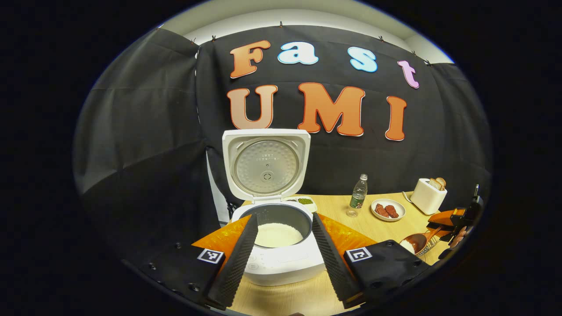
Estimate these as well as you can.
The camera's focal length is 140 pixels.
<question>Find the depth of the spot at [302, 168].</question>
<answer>approximately 42.2 centimeters</answer>
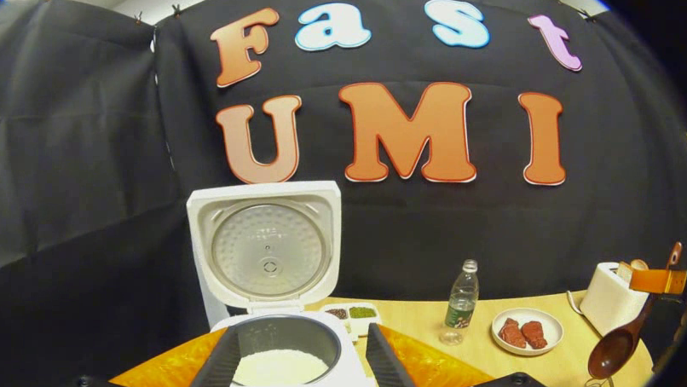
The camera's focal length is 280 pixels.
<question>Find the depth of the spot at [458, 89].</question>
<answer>approximately 64.5 centimeters</answer>
